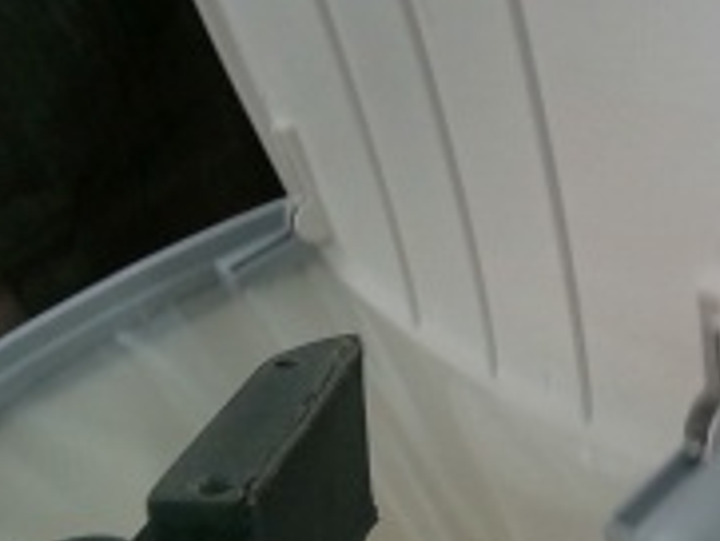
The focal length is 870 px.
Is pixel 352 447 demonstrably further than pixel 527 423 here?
No

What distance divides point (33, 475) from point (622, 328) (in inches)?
6.53

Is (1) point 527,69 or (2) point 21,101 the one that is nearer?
(1) point 527,69

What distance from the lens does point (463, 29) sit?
0.156 meters

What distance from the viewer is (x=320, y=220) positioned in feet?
0.834

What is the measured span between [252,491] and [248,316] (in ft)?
0.633

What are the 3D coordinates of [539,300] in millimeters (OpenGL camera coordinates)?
(38, -6, -181)

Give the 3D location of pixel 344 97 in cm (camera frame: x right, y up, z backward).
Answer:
(-0.2, 3.9, -20.7)

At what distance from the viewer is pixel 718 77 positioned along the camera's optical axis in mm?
109

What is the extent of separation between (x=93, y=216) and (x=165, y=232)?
0.122 meters

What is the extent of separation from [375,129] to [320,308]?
76 millimetres

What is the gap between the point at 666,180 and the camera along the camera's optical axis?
0.128 meters

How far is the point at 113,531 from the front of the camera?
0.261 metres

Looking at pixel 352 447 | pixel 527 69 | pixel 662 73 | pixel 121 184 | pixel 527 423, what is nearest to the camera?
pixel 352 447

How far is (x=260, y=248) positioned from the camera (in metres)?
0.259

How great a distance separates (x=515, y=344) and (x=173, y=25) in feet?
4.524

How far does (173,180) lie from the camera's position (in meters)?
1.533

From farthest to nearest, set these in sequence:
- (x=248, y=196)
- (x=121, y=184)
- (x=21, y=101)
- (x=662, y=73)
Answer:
(x=248, y=196) > (x=121, y=184) > (x=21, y=101) > (x=662, y=73)

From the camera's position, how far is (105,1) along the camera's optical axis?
1395 mm

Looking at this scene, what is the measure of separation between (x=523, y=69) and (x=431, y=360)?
0.113m

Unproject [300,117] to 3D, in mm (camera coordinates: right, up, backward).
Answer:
(-14, 39, -233)

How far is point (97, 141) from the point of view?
1437 millimetres

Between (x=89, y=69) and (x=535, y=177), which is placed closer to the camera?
(x=535, y=177)
